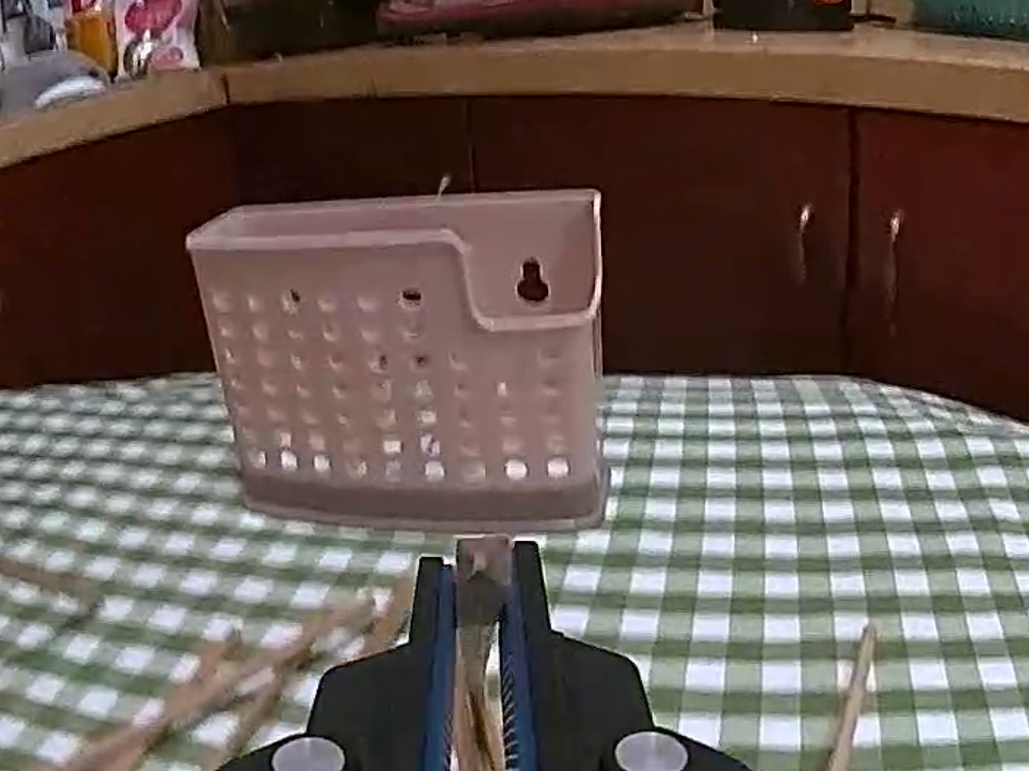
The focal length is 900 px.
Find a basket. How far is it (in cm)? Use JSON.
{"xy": [411, 356], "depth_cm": 38.8}
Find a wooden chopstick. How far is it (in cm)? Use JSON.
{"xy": [191, 701], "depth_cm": 32.2}
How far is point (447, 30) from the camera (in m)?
0.92
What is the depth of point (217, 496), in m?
0.47
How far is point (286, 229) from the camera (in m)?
0.44
